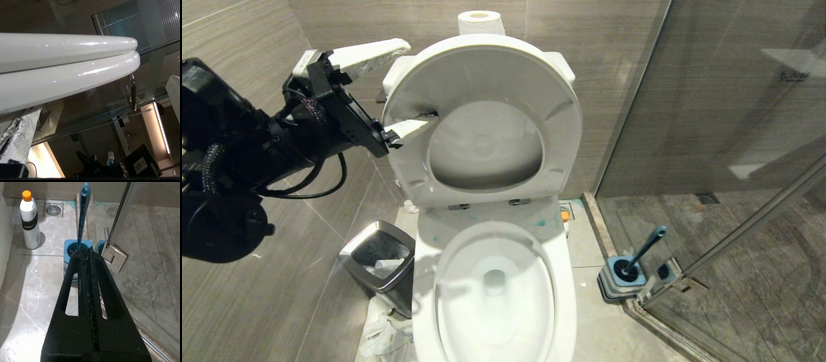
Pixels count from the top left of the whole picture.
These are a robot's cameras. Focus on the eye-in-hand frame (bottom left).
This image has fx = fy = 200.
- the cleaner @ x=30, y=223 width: 5.8 centimetres.
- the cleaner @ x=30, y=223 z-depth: 70.2 centimetres.
